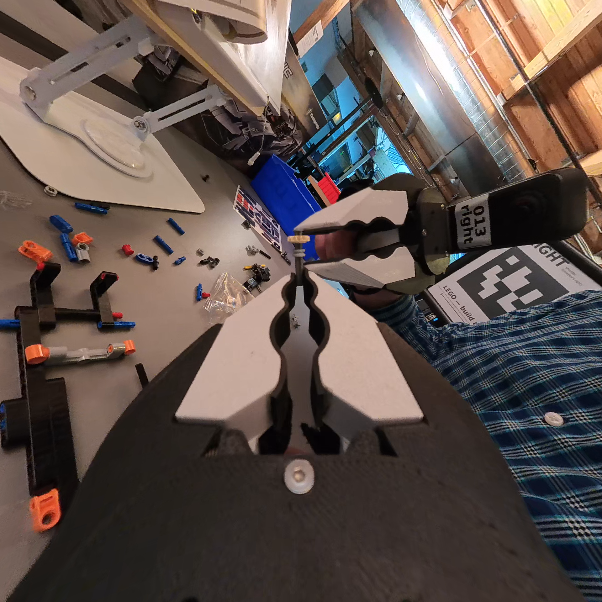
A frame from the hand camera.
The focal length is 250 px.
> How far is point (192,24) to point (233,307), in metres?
0.25 metres
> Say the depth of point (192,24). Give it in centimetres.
18 centimetres
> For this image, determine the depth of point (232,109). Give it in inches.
21 inches
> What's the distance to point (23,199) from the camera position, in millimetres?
192 millimetres
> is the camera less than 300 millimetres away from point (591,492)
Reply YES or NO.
YES
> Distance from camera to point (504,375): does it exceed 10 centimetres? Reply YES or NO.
YES
